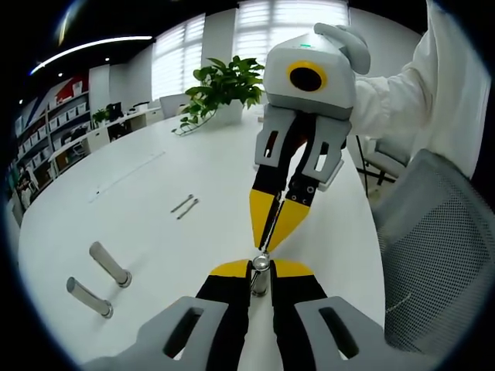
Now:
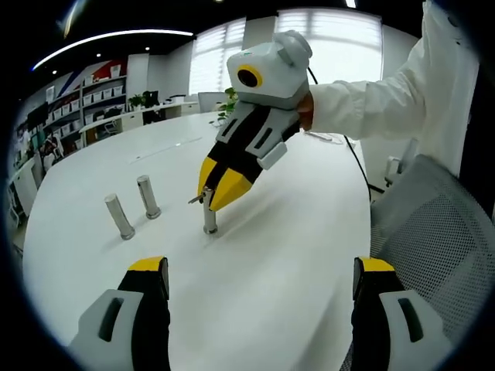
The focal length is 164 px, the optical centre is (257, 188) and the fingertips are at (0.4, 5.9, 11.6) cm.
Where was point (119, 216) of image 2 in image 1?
[88, 299]
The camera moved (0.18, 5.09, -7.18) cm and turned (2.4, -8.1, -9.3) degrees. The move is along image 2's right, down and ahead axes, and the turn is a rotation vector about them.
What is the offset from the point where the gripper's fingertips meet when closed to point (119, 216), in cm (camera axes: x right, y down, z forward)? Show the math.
Same point in image 1: (88, 299)
Lens distortion: too large to triangulate
Estimated depth ≈ 15.2 cm
Right of the camera ≈ -17.8 cm
Down from the camera ≈ 3.6 cm
Offset = (right, down, depth) - fingertips = (-17.8, 3.6, 15.2) - (0.4, 5.9, 11.6) = (-18.2, -2.3, 3.6) cm
Is that point where the fingertips would close? no
